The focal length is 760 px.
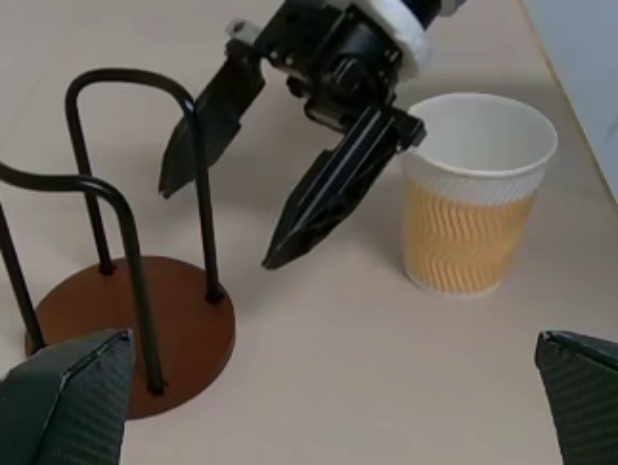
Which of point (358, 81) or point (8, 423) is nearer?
point (8, 423)

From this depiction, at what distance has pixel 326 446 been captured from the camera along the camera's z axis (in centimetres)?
32.7

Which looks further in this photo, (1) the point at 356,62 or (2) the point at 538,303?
(2) the point at 538,303

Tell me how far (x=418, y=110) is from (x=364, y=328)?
111 millimetres

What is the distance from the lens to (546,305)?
394 mm

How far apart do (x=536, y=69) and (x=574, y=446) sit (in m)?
0.511

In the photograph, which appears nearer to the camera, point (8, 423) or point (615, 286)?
point (8, 423)

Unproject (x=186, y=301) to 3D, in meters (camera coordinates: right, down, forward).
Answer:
(-0.063, 0.036, 0.384)

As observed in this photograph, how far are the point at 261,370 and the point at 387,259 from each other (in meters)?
0.102

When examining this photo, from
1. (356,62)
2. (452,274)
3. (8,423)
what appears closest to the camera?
(8,423)

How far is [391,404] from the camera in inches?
13.59

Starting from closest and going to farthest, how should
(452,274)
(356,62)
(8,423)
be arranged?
(8,423) → (356,62) → (452,274)

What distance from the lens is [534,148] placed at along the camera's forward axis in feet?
1.204

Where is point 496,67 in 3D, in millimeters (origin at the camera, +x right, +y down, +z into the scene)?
(136, -119, 570)

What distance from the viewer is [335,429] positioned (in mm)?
334

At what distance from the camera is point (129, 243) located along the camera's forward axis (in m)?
0.305

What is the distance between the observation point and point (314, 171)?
31.7 centimetres

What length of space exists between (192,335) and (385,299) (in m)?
0.103

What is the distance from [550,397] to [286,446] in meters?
0.238

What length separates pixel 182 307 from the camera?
1.250 feet

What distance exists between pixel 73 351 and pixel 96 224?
32.2 centimetres

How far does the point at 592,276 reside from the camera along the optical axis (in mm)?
409

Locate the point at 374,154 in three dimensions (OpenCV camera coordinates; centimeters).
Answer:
(2.7, -3.2, 32.0)
